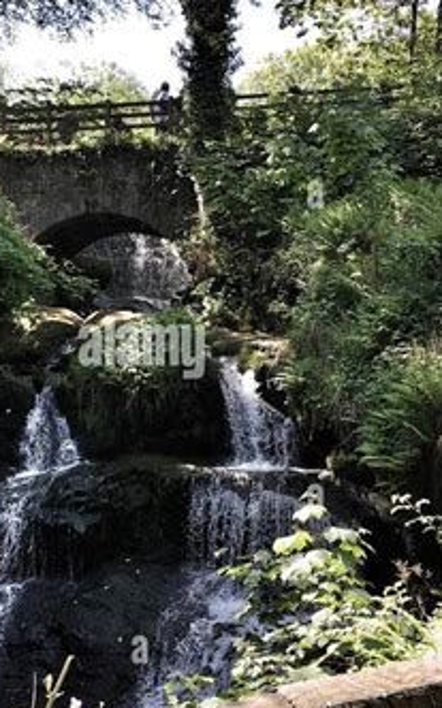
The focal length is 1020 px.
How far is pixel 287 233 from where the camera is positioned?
50.0ft

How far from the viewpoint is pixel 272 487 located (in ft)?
35.8

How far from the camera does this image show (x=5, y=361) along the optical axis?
13873 millimetres

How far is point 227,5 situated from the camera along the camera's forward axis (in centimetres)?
1996

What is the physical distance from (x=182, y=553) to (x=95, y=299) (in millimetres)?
10028

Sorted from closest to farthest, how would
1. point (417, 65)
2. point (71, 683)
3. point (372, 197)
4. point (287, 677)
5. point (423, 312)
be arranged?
point (287, 677), point (71, 683), point (423, 312), point (372, 197), point (417, 65)

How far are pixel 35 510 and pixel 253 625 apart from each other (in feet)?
9.77

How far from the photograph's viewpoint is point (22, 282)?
14486mm

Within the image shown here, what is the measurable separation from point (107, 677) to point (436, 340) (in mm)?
4656

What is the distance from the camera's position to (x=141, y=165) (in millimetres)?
20279

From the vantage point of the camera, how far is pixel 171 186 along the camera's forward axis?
19.9 metres

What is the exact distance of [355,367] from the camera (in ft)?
36.6

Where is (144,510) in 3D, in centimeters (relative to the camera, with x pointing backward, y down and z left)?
(-1100, 171, 84)

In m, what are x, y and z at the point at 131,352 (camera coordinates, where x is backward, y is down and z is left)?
(-12.82, -0.01, 1.14)

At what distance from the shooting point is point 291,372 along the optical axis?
11.9 metres

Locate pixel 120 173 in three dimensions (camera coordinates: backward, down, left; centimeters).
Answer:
(-2036, -358, 201)

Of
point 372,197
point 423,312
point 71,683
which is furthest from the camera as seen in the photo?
point 372,197

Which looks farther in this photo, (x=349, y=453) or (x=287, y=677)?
(x=349, y=453)

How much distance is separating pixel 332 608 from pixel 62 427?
8.19 meters

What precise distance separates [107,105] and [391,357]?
12371 mm

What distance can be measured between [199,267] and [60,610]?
8532 mm

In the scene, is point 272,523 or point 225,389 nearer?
point 272,523

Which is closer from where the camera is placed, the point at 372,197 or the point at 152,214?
the point at 372,197
